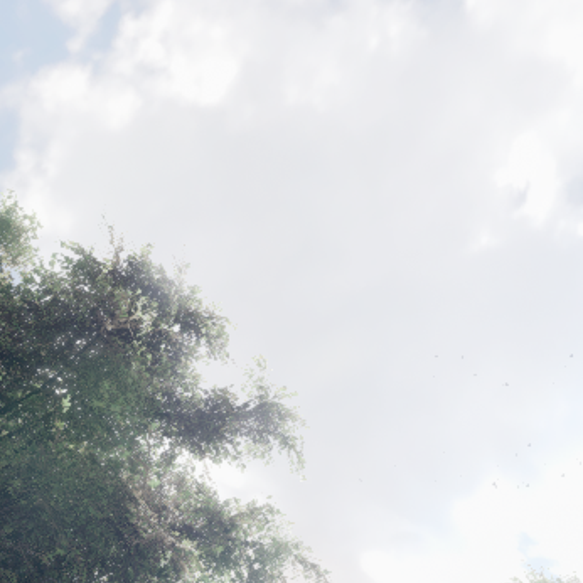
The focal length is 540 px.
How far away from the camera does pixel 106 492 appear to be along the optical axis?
462 centimetres

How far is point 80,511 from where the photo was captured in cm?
454

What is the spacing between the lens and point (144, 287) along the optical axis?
7.19m

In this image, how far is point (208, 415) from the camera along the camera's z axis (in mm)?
7157

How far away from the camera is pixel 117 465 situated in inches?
190

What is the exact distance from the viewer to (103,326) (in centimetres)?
619

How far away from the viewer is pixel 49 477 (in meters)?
4.40

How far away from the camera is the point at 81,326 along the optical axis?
19.7 ft

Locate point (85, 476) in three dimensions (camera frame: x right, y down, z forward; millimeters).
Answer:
(-1740, 1571, 4386)

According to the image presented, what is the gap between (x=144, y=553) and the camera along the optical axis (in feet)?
14.9
